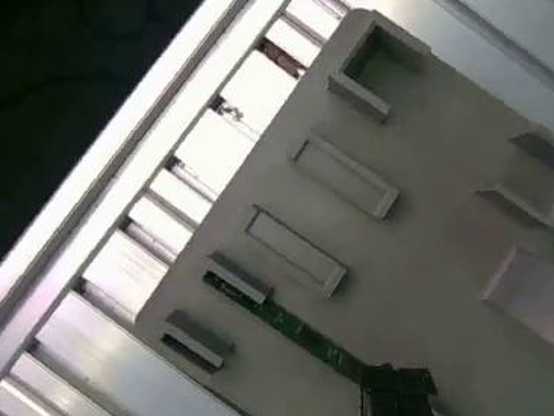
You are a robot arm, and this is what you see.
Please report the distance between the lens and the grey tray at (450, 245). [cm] around 30.6 cm
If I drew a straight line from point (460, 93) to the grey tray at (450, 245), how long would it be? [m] around 0.080 m
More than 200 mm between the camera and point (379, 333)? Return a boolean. true
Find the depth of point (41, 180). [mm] around 1188 mm
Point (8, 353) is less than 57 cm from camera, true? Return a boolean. true
